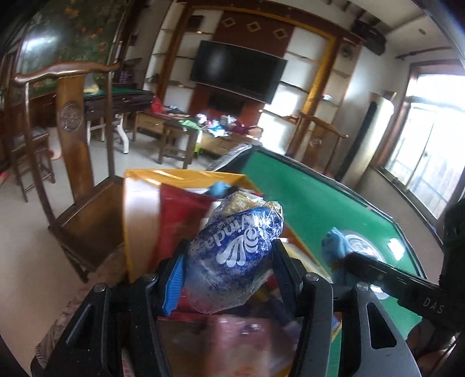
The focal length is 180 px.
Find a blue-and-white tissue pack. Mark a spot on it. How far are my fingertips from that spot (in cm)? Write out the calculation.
Where the fingertips would meet: at (230, 243), depth ≈ 13.1 cm
Blue-and-white tissue pack: at (230, 254), depth ≈ 9.5 cm
Ahead = object depth − fingertip depth = 9.5 − 13.1 = -3.6 cm
Right of the fingertips ≈ 0.0 cm
Down from the fingertips ≈ -0.3 cm
Total distance = √(ahead² + right² + down²) = √((-3.6)² + 0.0² + (-0.3)²) = 3.6 cm
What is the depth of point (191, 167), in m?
1.910
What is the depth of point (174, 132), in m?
1.773
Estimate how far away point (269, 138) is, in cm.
234.3
